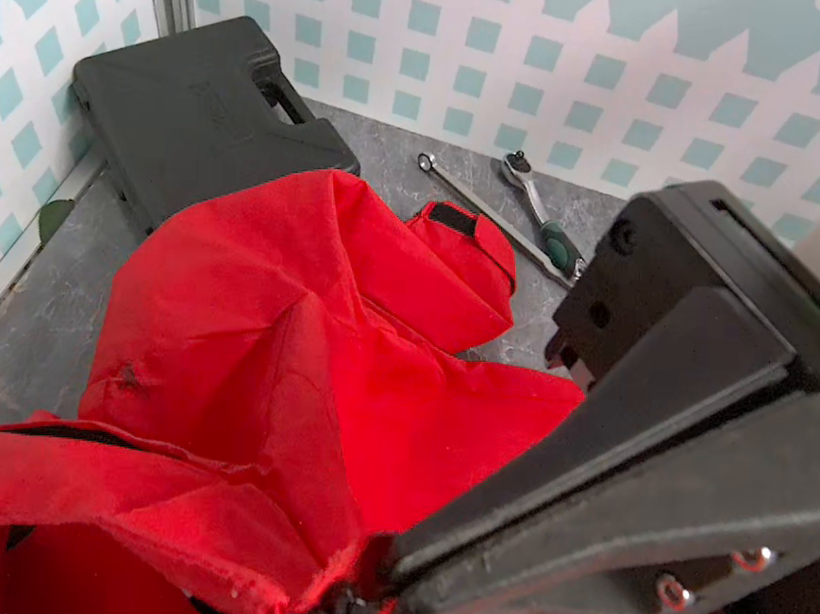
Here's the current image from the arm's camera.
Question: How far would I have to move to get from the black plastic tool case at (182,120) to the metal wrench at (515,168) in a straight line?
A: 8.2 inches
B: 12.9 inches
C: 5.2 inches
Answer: B

